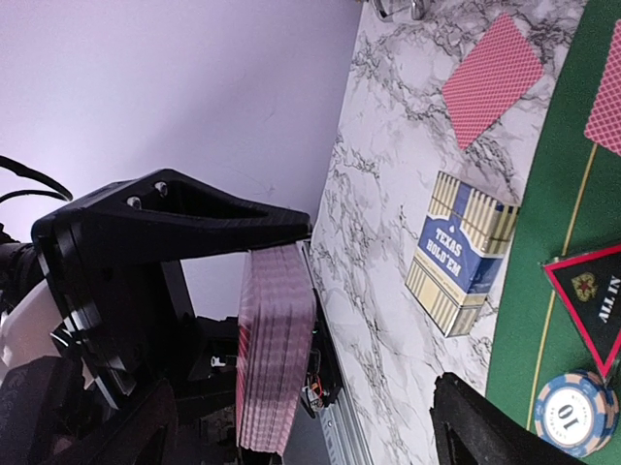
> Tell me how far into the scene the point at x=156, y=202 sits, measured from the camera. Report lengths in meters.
0.125
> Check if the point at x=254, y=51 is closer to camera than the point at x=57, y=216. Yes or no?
no
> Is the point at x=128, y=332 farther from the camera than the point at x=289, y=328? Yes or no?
yes
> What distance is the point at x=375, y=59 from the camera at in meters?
0.366
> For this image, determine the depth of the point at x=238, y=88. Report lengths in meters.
0.486
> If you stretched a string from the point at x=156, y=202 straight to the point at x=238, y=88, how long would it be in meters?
0.421
